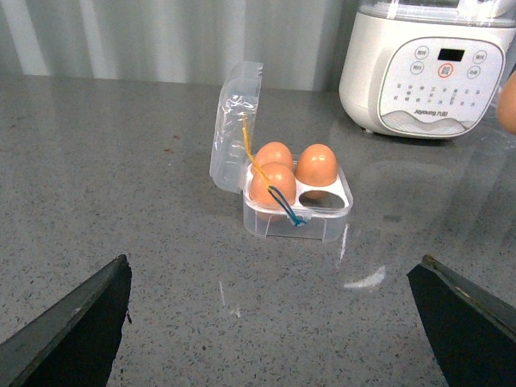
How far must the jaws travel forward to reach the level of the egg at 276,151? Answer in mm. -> Looks like 235 mm.
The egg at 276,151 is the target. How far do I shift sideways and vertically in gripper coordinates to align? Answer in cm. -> It's 2.7 cm to the right and 6.1 cm down.
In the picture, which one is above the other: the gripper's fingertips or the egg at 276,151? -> The egg at 276,151 appears above the gripper's fingertips in the picture.
